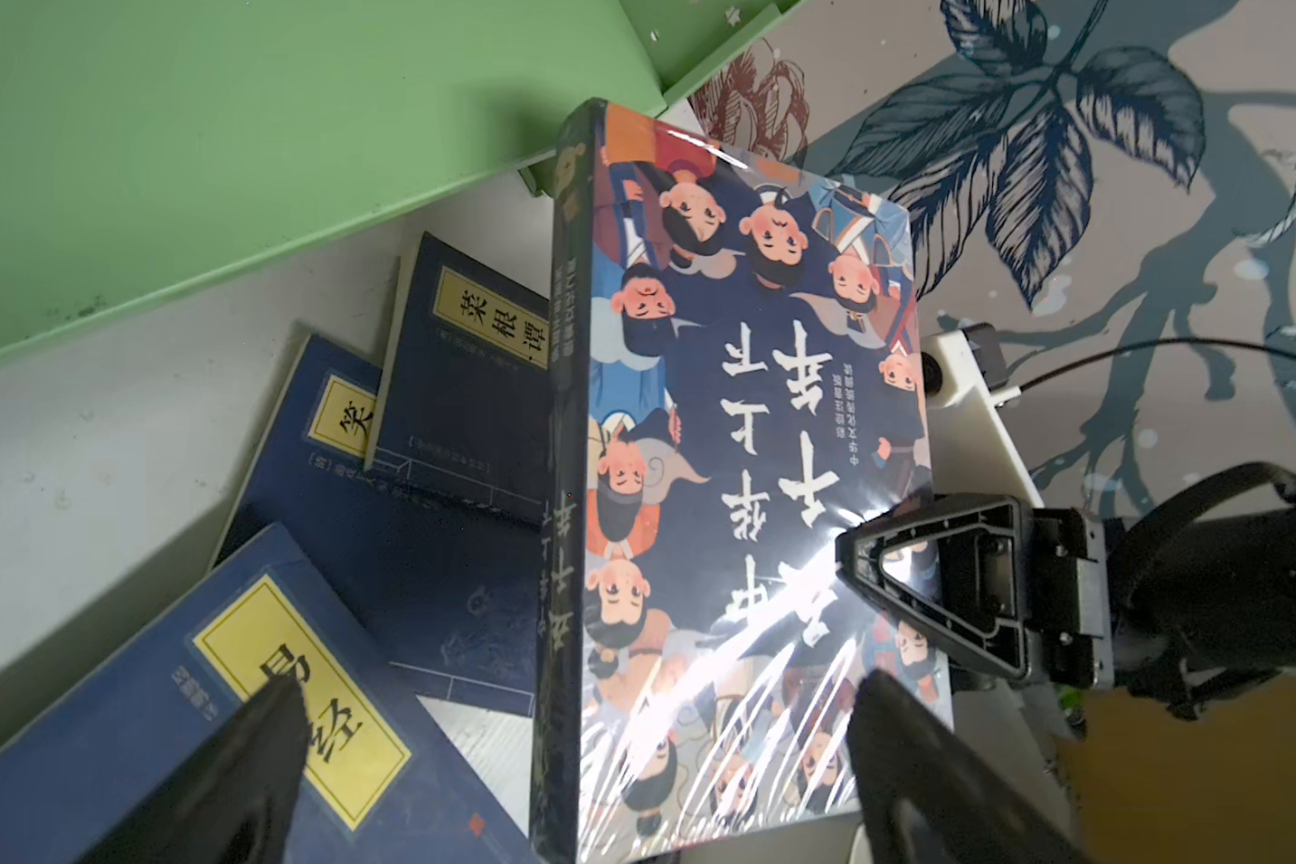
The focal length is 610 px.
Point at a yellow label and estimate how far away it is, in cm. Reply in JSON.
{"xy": [257, 641], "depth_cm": 22.8}
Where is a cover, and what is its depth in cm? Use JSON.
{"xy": [739, 438], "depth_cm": 22.9}
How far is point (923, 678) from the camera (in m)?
0.243
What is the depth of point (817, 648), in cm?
22.4
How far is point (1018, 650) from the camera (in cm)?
23.8
